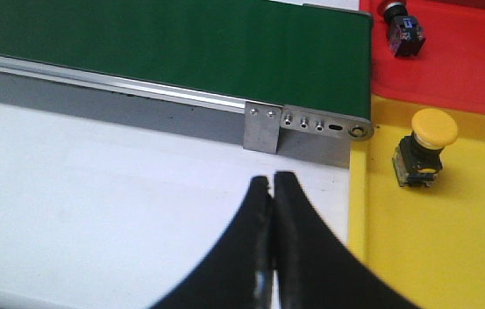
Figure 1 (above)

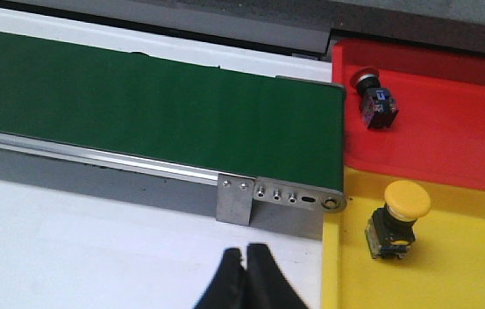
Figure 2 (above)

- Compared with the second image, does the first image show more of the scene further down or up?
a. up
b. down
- b.
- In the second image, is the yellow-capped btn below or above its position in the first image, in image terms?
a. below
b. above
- a.
